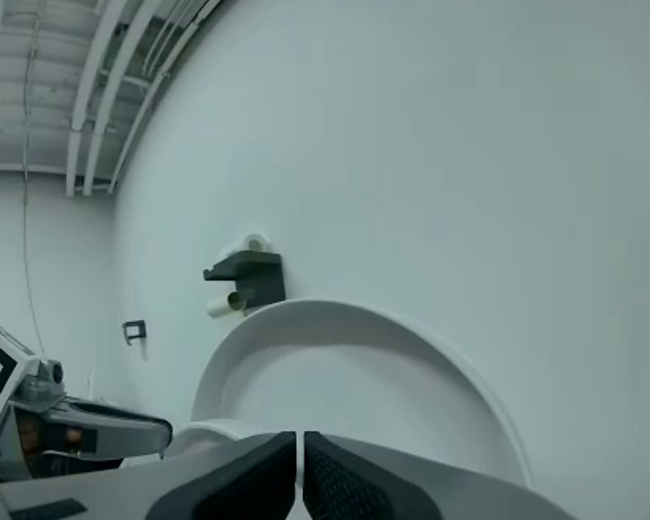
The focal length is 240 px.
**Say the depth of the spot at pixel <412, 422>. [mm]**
About 133 mm

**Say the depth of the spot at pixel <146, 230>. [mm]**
About 1112 mm

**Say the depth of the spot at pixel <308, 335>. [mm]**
About 201 mm

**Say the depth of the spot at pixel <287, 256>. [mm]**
About 481 mm

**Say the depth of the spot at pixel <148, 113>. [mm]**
About 1375 mm

